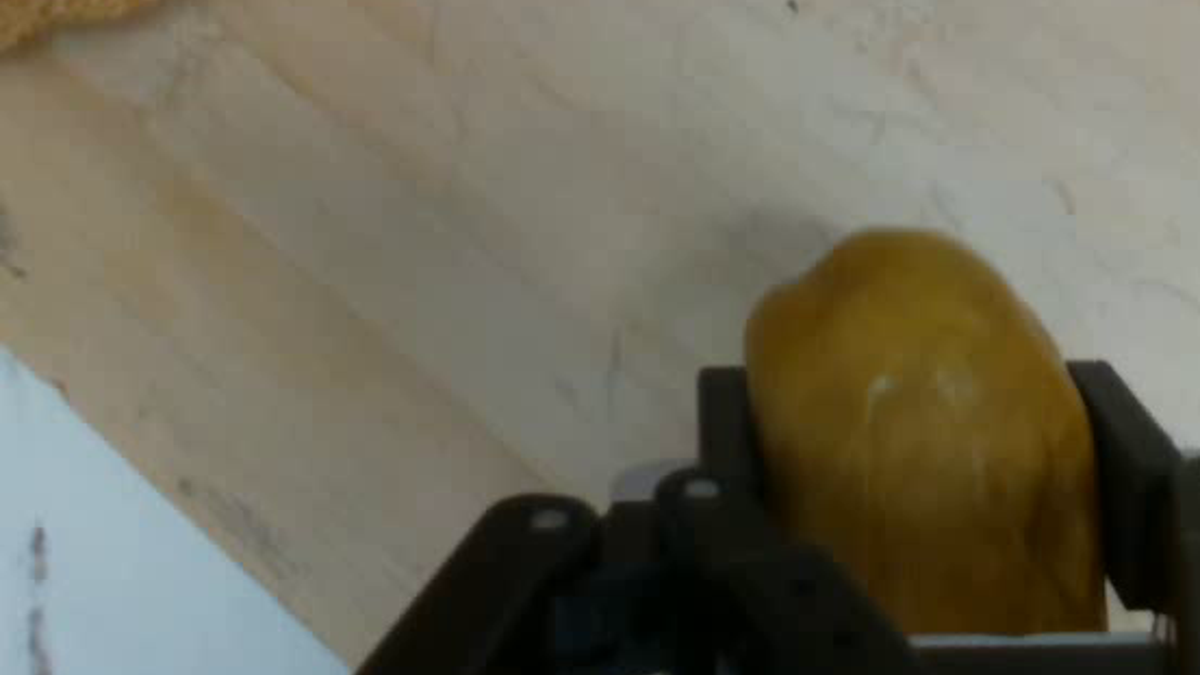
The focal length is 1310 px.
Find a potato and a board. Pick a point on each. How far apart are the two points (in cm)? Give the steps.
Potato: at (923, 426), depth ~ 15.6 cm
Board: at (654, 155), depth ~ 22.0 cm
Difference across the image ~ 5.1 cm
Depth difference = 22.0 - 15.6 = 6.4 cm
Total distance = sqrt(difference across the image**2 + depth difference**2) = sqrt(5.1**2 + 6.4**2) = 8.2 cm
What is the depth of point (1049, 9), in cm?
22.5
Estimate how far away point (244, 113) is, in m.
0.22
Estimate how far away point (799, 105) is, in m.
0.22
